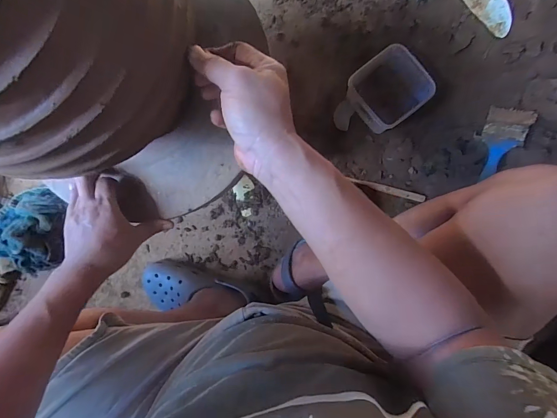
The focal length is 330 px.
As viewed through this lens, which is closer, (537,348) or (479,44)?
(479,44)

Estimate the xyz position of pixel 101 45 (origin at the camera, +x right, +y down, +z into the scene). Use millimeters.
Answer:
(-123, -113, 222)

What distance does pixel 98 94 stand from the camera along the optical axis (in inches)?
9.25

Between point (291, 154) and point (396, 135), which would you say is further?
point (396, 135)

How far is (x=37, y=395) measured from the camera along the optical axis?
34.8cm

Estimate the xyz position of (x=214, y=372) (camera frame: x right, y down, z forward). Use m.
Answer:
(-0.062, 0.157, 0.319)

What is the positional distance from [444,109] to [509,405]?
2.099ft

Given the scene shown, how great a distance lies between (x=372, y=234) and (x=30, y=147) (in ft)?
0.94

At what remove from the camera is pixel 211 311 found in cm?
61.8

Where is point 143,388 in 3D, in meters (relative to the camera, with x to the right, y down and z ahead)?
(-0.179, 0.238, 0.439)

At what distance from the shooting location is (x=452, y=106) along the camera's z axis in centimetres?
70.0

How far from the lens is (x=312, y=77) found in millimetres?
731

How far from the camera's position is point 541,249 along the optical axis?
1.118 feet

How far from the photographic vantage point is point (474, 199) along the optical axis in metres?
0.40

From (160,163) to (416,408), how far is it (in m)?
0.42

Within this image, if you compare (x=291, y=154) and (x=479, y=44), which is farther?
(x=479, y=44)

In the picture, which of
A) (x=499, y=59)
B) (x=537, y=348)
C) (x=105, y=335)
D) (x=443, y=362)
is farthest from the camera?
(x=537, y=348)

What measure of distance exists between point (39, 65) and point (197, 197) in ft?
0.95

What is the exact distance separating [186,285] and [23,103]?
0.53 metres

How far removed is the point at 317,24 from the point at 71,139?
63.6 cm

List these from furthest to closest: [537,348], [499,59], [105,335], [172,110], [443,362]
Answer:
[537,348], [499,59], [105,335], [172,110], [443,362]

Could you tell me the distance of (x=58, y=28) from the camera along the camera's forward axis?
0.20m

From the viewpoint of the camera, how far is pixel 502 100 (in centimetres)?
65.4
